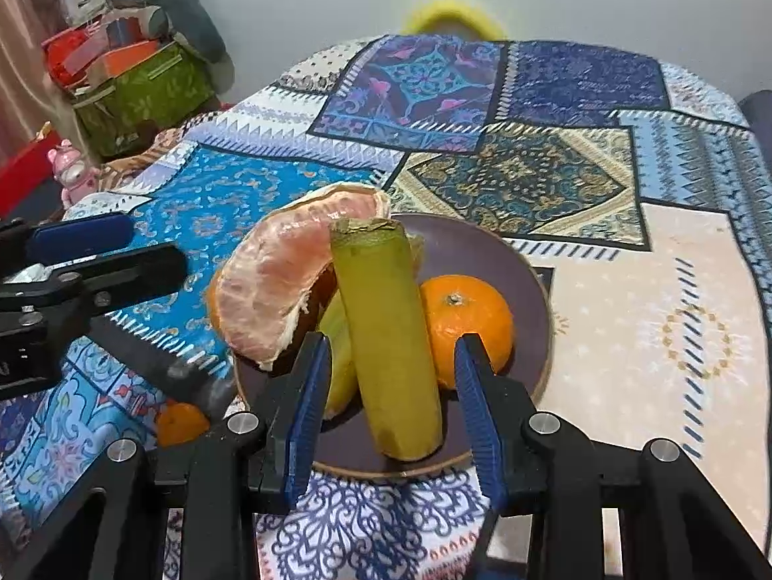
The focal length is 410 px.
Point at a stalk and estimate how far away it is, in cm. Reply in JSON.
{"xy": [392, 338], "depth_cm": 17.0}
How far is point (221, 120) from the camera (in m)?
0.492
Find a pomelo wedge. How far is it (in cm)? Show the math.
Position in the image: (276, 285)
Edge pixels: (226, 344), (347, 182)
Span in pixels = sqrt((347 - 226)**2 + (344 - 182)**2) = 202 px
Actual span ~ 10.3 cm
Distance from the camera = focal length * actual span / span in pixels = 410 * 10.3 / 202 = 20.9 cm
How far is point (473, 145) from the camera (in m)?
0.417
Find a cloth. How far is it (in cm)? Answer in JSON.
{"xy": [687, 312], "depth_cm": 21.5}
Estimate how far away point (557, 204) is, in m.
0.328
